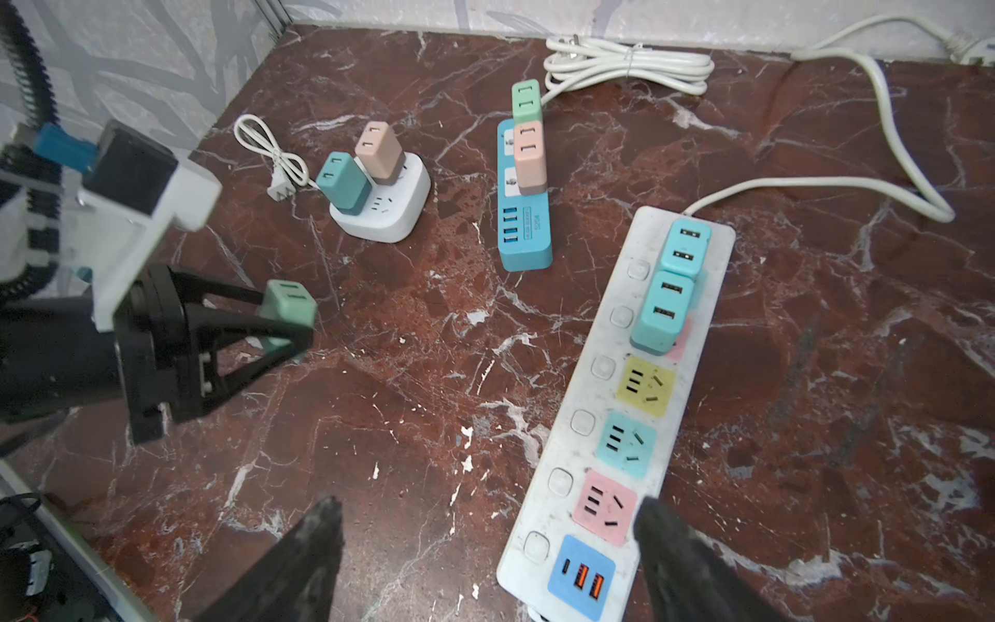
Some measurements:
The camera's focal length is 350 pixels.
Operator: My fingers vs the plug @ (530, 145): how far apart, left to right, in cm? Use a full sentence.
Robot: Centering the tool tip on the plug @ (530, 145) calls for a sideways translation of 4 centimeters right.
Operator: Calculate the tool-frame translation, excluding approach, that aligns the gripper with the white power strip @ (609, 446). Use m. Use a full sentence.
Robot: To line the gripper up with the white power strip @ (609, 446) in its own frame, it should move 0.09 meters right and 0.10 meters down.
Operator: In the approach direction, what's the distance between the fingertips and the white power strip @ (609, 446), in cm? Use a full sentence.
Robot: Depth-wise, along the approach, the white power strip @ (609, 446) lies in front of the fingers by 12 centimeters.
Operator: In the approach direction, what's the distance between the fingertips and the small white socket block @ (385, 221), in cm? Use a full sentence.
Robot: Along where the gripper points, the separation between its tips and the small white socket block @ (385, 221) is 31 centimeters.
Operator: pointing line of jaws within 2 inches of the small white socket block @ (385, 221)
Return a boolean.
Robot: False
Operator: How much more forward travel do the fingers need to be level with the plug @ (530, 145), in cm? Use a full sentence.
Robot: Along the tool axis, the plug @ (530, 145) sits beyond the tool tip by 27 centimeters.
